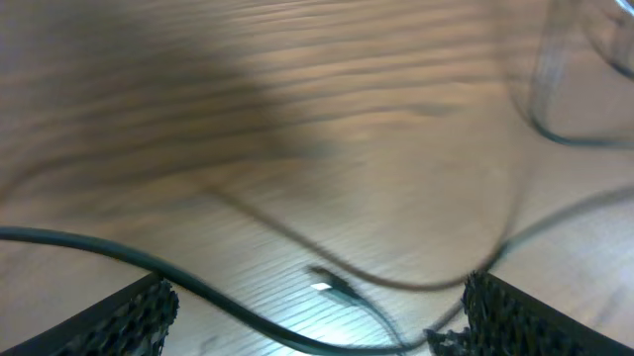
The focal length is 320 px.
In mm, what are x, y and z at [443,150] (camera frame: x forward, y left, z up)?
(220, -84, 19)

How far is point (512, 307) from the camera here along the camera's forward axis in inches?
2.96

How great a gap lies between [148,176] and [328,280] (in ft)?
0.380

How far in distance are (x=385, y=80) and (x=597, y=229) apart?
0.210 meters

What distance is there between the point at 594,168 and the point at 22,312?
1.262 feet

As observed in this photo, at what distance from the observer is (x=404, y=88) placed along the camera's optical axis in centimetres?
21.6

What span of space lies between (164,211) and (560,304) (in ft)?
0.918

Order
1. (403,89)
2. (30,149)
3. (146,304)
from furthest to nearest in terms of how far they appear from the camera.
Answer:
1. (403,89)
2. (30,149)
3. (146,304)

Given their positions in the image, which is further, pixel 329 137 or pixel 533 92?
pixel 533 92

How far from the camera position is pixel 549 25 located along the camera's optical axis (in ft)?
0.845

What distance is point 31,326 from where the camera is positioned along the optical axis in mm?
150

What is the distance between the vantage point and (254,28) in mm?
191

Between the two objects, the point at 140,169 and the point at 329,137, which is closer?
the point at 140,169

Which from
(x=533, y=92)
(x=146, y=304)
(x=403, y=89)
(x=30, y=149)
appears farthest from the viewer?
(x=533, y=92)

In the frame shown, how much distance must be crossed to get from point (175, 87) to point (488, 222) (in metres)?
0.220

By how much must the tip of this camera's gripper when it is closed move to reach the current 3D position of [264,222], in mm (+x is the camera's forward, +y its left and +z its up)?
(88, 31, 8)

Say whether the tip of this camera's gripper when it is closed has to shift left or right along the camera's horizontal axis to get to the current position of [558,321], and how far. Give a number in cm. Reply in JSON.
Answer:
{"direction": "right", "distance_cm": 5.1}

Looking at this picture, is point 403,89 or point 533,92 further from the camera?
point 533,92

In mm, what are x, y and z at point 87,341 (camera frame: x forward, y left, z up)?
(64, 47, -33)

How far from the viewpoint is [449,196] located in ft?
0.715

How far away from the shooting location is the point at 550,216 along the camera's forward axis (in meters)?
0.241

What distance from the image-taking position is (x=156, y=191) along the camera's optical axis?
0.556 ft

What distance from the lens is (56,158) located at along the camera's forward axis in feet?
0.520

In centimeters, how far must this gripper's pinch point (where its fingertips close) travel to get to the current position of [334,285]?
10.1

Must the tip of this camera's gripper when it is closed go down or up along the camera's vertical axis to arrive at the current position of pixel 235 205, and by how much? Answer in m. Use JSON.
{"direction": "up", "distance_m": 0.019}

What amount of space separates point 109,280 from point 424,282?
181mm

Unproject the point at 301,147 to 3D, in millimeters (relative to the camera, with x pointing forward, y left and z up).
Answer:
(193, 11, 18)
